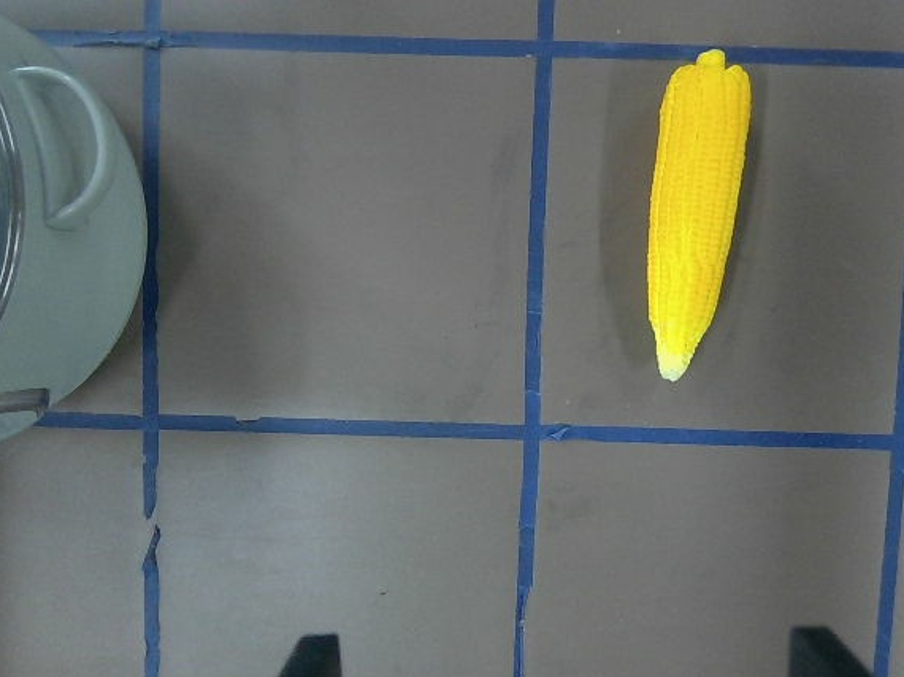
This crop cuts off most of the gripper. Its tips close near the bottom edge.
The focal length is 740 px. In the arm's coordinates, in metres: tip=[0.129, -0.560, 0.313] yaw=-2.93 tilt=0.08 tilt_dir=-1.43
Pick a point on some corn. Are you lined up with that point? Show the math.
Corn: at (704, 107)
Spot straight below the gripper: (527, 464)
Gap right in the picture ≈ 0.101 m
Gap up in the picture ≈ 0.203 m
Picture right, in the arm's axes = (cos(yaw), sin(yaw)) = (cos(-2.93), sin(-2.93)) = (-0.978, -0.210)
Picture up, in the arm's axes = (-sin(yaw), cos(yaw)) = (0.210, -0.978)
Move = gap right × picture right + gap up × picture up = 0.101 × (-0.978, -0.210) + 0.203 × (0.210, -0.978) = (-0.056, -0.220) m
New position = tip + move = (0.129, -0.560) + (-0.056, -0.220) = (0.073, -0.780) m
Length of the move = √((-0.056)² + (-0.220)²) = 0.227 m
Lined up (within 0.02 m)? 0.227 ≥ 0.02, so no
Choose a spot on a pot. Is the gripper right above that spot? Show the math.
Pot: at (70, 213)
Spot straight below the gripper: (527, 464)
Gap right in the picture ≈ -0.211 m
Gap up in the picture ≈ 0.137 m
Picture right, in the arm's axes = (cos(yaw), sin(yaw)) = (cos(-2.93), sin(-2.93)) = (-0.978, -0.210)
Picture up, in the arm's axes = (-sin(yaw), cos(yaw)) = (0.210, -0.978)
Move = gap right × picture right + gap up × picture up = -0.211 × (-0.978, -0.210) + 0.137 × (0.210, -0.978) = (0.235, -0.090) m
New position = tip + move = (0.129, -0.560) + (0.235, -0.090) = (0.364, -0.650) m
Length of the move = √(0.235² + (-0.090)²) = 0.252 m
Lined up (within 0.02 m)? 0.252 ≥ 0.02, so no
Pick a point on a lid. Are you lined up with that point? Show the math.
Lid: at (7, 157)
Spot straight below the gripper: (527, 464)
Gap right in the picture ≈ -0.228 m
Gap up in the picture ≈ 0.158 m
Picture right, in the arm's axes = (cos(yaw), sin(yaw)) = (cos(-2.93), sin(-2.93)) = (-0.978, -0.210)
Picture up, in the arm's axes = (-sin(yaw), cos(yaw)) = (0.210, -0.978)
Move = gap right × picture right + gap up × picture up = -0.228 × (-0.978, -0.210) + 0.158 × (0.210, -0.978) = (0.256, -0.107) m
New position = tip + move = (0.129, -0.560) + (0.256, -0.107) = (0.385, -0.667) m
Length of the move = √(0.256² + (-0.107)²) = 0.277 m
Lined up (within 0.02 m)? 0.277 ≥ 0.02, so no
